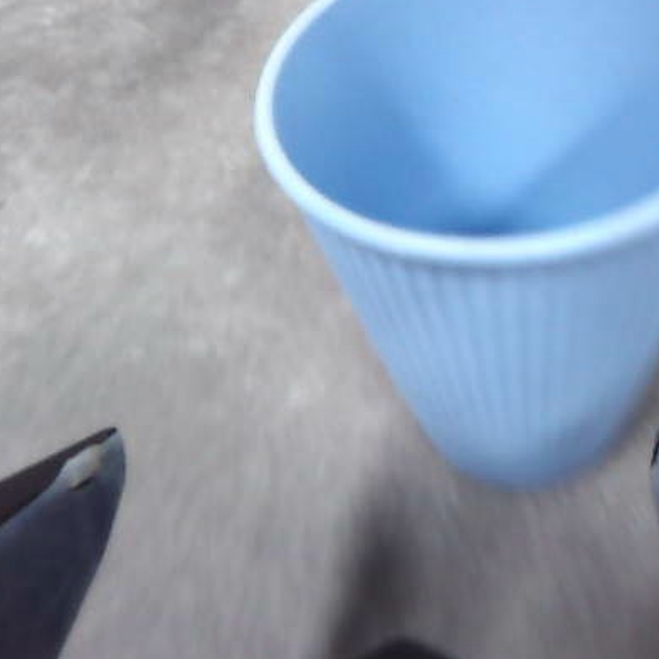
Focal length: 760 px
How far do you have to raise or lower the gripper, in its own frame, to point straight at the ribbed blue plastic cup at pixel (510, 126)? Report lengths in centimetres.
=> 4.7 up
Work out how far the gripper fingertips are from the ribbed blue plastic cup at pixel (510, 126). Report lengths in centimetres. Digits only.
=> 8.5
